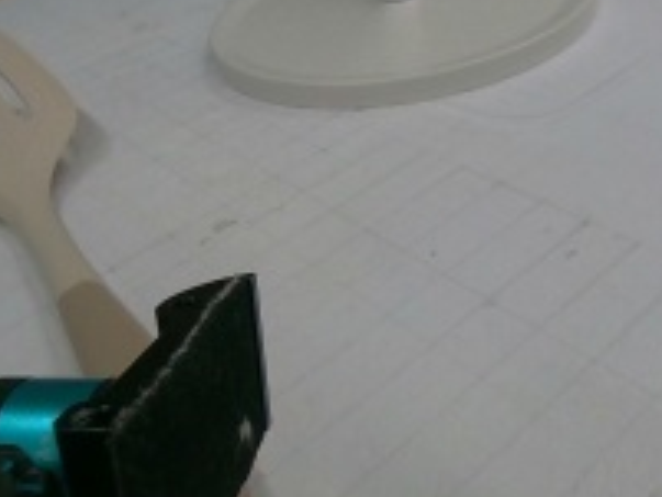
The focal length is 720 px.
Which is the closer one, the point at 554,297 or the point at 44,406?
the point at 44,406

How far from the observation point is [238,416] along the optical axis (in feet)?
0.303

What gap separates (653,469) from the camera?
0.151 meters

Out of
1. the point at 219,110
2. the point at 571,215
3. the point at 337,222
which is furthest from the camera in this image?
the point at 219,110

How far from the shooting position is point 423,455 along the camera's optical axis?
171 millimetres

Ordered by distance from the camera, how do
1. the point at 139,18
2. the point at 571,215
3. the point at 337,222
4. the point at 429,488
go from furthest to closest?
the point at 139,18
the point at 337,222
the point at 571,215
the point at 429,488

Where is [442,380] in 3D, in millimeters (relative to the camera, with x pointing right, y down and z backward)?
(30, 35, -189)

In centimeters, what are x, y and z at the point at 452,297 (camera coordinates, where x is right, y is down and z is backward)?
(3.7, 1.5, -21.3)

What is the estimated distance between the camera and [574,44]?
0.329 metres

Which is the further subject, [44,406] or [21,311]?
[21,311]

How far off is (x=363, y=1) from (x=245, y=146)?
0.432 ft

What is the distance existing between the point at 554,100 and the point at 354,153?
8.7cm

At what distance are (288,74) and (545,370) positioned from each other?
8.22 inches

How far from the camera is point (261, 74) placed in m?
0.348

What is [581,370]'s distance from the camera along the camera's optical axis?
0.587ft

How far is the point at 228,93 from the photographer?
368 mm

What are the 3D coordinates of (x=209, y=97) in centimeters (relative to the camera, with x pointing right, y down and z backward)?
(-5.7, -7.3, -36.8)

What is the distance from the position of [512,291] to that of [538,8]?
193 mm

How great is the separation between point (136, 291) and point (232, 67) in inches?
5.94

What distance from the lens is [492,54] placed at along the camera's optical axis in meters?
0.313

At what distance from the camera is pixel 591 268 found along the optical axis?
20.8 cm

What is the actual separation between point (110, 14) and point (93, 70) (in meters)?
0.098

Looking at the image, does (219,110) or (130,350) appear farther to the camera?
(219,110)
